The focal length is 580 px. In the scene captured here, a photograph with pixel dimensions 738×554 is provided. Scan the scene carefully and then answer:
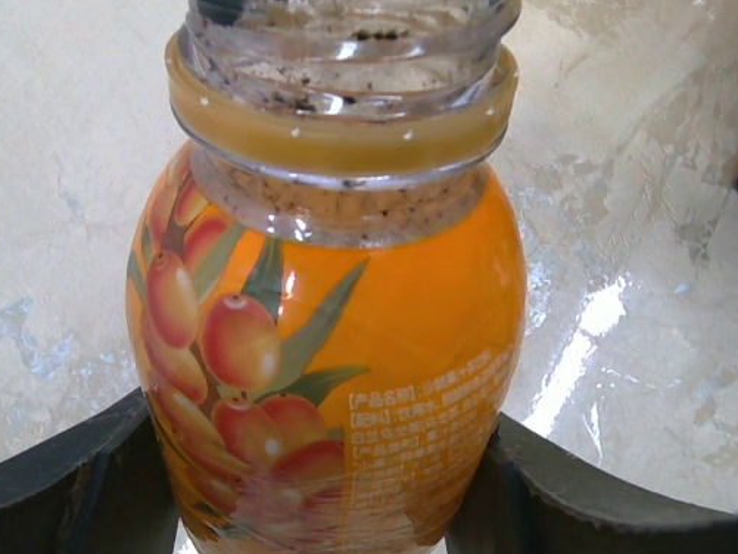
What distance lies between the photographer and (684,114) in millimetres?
382

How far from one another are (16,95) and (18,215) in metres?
0.09

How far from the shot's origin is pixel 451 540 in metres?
0.12

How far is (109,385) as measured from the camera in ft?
1.10

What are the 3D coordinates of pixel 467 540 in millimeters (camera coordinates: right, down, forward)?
(18, 47, 103)

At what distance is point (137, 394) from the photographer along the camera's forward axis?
11.8 cm

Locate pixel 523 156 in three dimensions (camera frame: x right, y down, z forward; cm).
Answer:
(9.9, -7.7, 37.3)

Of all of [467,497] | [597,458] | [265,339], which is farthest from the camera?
[597,458]

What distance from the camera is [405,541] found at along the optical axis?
0.311 ft

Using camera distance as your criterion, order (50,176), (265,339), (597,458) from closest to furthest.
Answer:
1. (265,339)
2. (597,458)
3. (50,176)

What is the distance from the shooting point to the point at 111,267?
1.154ft

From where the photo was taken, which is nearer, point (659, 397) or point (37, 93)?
point (659, 397)

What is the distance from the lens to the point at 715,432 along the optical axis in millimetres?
337

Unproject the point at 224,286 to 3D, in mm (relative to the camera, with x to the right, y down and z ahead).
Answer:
(-16, 1, 64)

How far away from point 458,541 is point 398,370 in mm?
60

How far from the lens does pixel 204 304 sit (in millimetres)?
65

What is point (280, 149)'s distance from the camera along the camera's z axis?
0.187 feet

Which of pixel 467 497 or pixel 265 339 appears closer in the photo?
pixel 265 339

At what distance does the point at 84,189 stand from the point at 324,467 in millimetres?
351

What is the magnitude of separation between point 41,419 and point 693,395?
1.264 ft

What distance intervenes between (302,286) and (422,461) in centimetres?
3.2

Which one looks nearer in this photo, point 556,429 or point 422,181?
point 422,181
